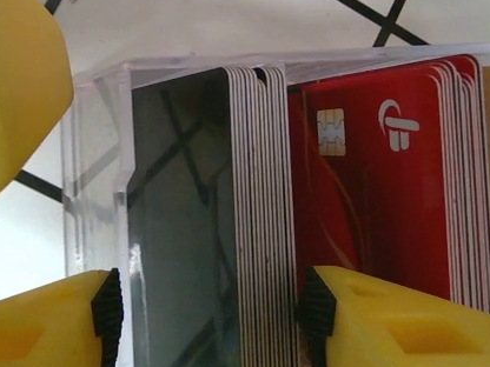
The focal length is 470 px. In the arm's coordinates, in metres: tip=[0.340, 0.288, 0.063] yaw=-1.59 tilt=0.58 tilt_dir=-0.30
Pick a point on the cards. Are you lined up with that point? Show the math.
Cards: at (255, 186)
Spot straight below the gripper: (212, 292)
Gap right in the picture ~ 0.008 m
Gap up in the picture ~ 0.021 m
Picture right, in the arm's axes = (cos(yaw), sin(yaw)) = (cos(-1.59), sin(-1.59)) = (-0.019, -1.000)
Picture up, in the arm's axes = (-sin(yaw), cos(yaw)) = (1.000, -0.019)
Move = gap right * picture right + gap up * picture up = 0.008 * (-0.019, -1.000) + 0.021 * (1.000, -0.019) = (0.021, -0.008) m
Goal = tip + move = (0.340, 0.288) + (0.021, -0.008) = (0.361, 0.280) m
Distance to move = sqrt(0.021**2 + (-0.008)**2) = 0.022 m
Lined up (within 0.02 m)? 0.022 >= 0.02, so no
